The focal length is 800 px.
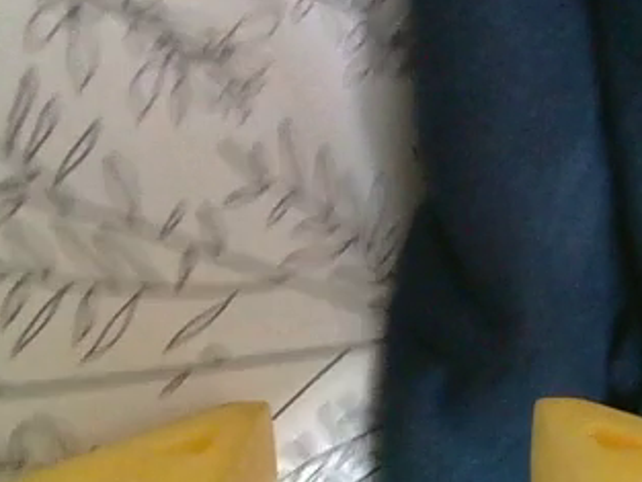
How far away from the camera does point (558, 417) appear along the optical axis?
84mm

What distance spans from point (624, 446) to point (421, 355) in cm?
3.5

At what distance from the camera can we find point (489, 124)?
0.10 meters

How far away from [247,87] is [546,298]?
51 millimetres

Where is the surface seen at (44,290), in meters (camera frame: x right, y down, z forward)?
(-0.028, 0.005, 0.084)

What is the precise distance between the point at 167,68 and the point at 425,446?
0.200ft

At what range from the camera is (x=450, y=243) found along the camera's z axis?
10.8 centimetres

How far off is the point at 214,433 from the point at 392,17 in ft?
0.18

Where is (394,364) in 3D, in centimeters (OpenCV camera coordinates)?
(1.0, 1.6, 11.0)

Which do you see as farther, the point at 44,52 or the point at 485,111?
the point at 485,111

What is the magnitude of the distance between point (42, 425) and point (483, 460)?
0.06 meters

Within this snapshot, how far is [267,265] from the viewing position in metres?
0.10

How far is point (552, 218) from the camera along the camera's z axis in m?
0.11

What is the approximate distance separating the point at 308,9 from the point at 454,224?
0.03 m

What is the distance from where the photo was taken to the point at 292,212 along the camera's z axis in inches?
3.86

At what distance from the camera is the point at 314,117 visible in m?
0.10

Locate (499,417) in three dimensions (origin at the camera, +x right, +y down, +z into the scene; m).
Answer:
(0.025, 0.024, 0.114)

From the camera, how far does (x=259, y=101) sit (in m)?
0.09

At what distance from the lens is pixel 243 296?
96mm

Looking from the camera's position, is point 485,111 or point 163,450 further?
point 485,111
